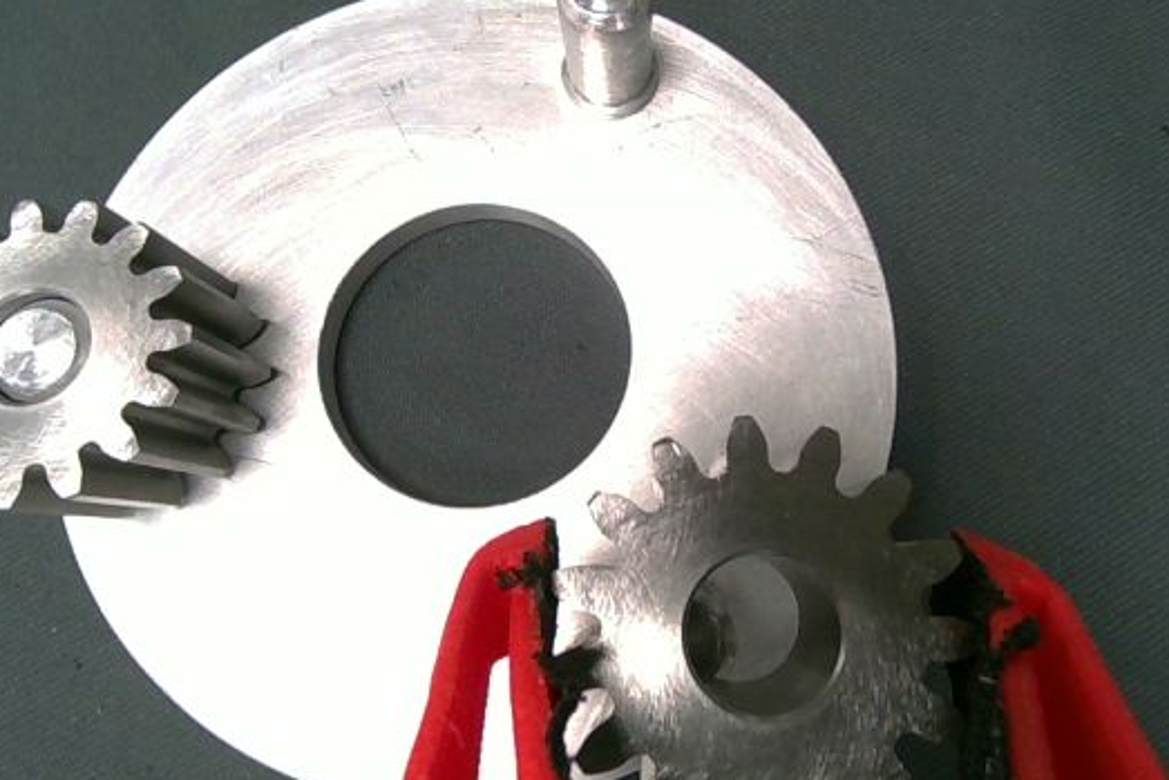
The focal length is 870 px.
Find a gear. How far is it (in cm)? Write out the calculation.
Location: (767, 640)
Edges: (611, 699), (931, 587)
Span in the image = √((931 - 611)² + (699 - 587)²) = 339 px
Real span ≈ 3.2 cm
Depth = focal length · real span / span in the image = 870 · 3.2 / 339 = 8.2 cm
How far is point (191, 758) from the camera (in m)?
0.128
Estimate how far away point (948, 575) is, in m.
0.086
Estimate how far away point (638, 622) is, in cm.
8.1
